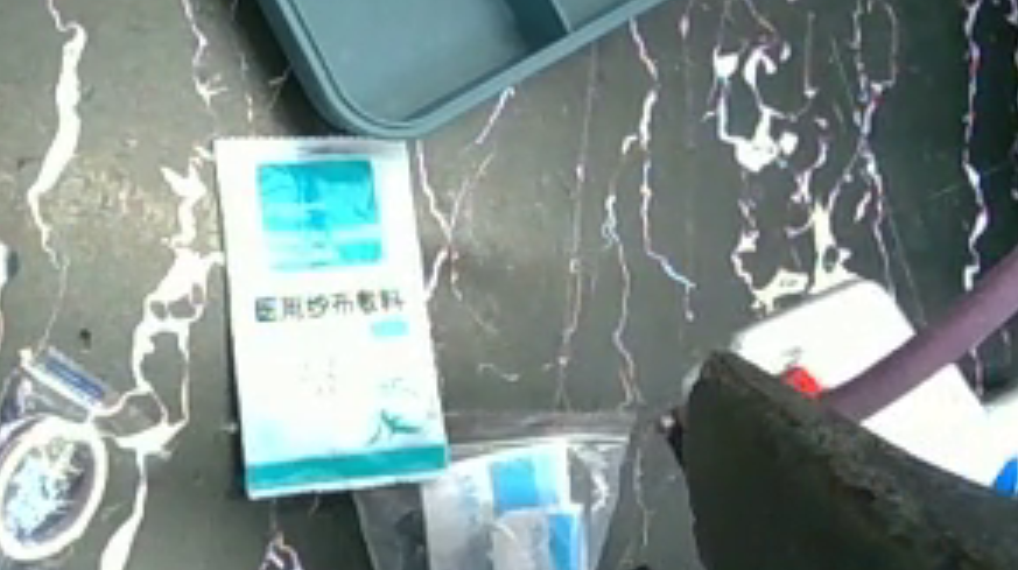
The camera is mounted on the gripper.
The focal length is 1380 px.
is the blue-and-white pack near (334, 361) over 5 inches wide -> No
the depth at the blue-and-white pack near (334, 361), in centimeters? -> 39.8 centimeters
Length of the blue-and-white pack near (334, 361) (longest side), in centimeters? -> 9.9 centimeters
